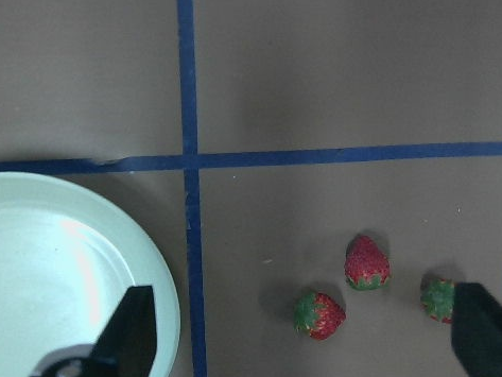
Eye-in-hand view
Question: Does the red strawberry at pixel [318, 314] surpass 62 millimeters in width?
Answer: no

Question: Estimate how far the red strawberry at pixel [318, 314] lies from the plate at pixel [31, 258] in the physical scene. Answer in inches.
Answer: 6.8 inches

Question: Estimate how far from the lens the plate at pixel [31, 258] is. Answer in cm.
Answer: 28.4 centimeters

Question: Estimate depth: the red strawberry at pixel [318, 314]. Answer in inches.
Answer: 12.1 inches

